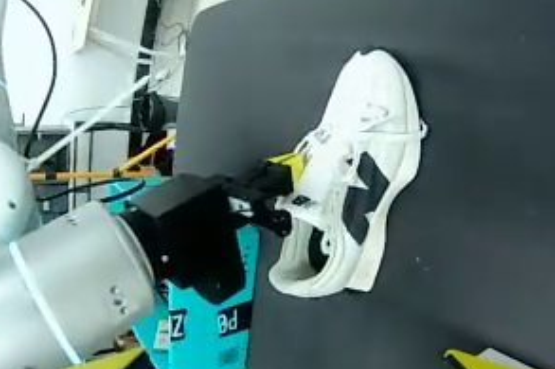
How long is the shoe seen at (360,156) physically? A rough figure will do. I'd guess 276 mm.
